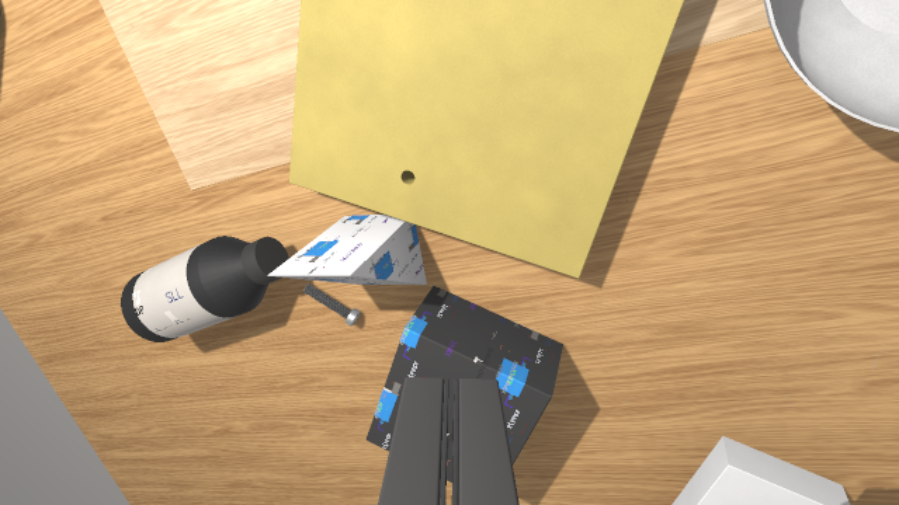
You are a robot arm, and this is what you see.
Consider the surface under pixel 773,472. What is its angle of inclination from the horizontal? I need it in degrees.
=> 90 deg
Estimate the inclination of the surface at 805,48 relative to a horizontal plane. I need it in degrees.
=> 52 deg
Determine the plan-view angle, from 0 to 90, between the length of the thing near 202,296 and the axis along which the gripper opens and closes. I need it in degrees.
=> 28 deg
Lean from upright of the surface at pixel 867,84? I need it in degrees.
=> 41 deg
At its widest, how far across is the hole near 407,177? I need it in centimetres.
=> 0.9 cm
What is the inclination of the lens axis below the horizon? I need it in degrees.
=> 59 deg
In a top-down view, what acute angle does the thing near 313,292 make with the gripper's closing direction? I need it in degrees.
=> 27 deg
